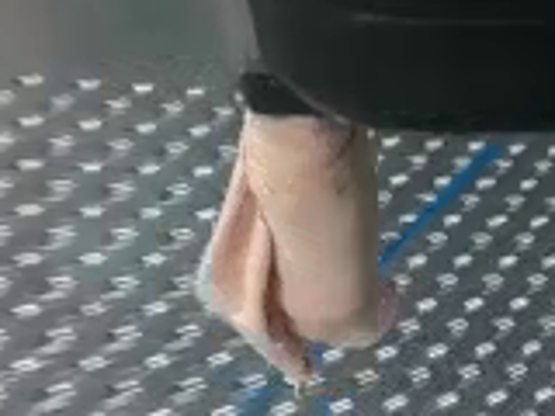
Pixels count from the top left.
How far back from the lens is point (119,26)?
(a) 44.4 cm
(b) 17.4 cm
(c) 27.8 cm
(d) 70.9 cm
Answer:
(a) 44.4 cm
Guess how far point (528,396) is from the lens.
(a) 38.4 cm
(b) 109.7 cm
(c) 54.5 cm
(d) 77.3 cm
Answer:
(a) 38.4 cm
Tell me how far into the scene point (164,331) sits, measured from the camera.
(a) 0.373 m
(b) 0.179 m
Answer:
(a) 0.373 m
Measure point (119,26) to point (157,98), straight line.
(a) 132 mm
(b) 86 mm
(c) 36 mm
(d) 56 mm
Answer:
(c) 36 mm
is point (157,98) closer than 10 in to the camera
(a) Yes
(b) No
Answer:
(b) No
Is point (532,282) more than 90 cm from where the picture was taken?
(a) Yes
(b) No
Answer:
(b) No
